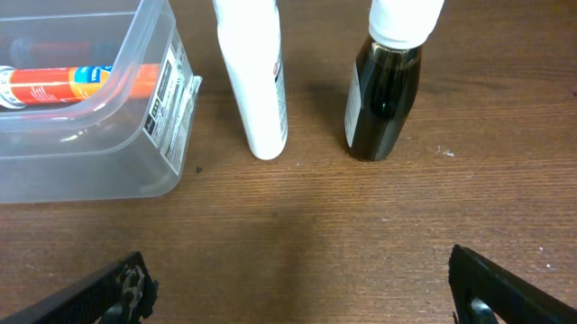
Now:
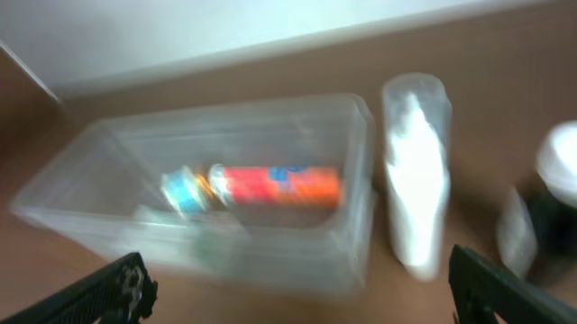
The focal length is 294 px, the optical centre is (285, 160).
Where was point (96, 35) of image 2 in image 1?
out of view
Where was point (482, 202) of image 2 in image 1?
[333, 89]
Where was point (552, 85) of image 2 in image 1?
out of view
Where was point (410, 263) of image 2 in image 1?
[261, 150]
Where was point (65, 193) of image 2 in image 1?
out of view
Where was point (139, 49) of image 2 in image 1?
out of view
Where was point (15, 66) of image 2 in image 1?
out of view
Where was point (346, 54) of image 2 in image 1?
out of view
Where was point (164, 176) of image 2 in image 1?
out of view
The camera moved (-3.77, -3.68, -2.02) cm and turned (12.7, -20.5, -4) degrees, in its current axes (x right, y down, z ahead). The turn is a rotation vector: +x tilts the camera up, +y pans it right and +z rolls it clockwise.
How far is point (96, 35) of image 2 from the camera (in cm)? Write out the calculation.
In image 1: out of view, so can't triangulate
Estimated depth ≈ 71.5 cm
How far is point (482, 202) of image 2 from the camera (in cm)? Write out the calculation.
In image 1: (333, 89)
Lens distortion: small
With the camera's turn undone = (333, 89) rotated by (-12.7, 20.5, 4) degrees = (453, 159)
Disparity in y = 159 - 202 = -43 px
Pixels from centre = 159 - 160 = -1 px
Depth = (focal length * move down - pixels from centre * move ahead) / disparity = (294 * (-3.68) - (-1) * (-2.02)) / (-43) = (-1081.92 - 2.02) / (-43) = -1083.94 / (-43) = 25.2 cm
